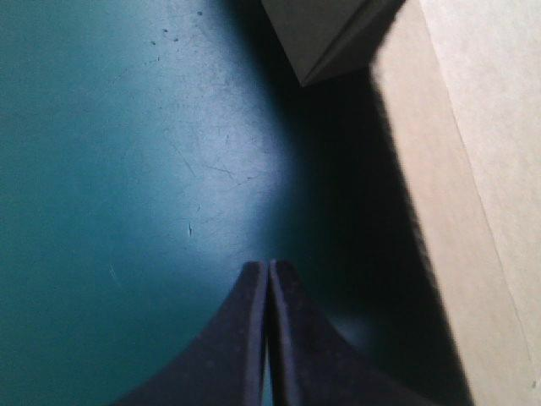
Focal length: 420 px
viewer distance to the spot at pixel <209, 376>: 6.5 cm
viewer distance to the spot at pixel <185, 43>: 30.3 cm
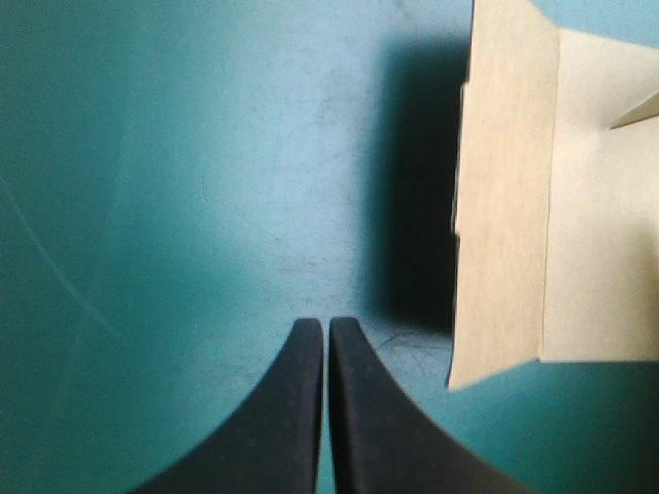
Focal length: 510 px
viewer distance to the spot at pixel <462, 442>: 27.0 cm
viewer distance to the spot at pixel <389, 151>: 25.7 cm
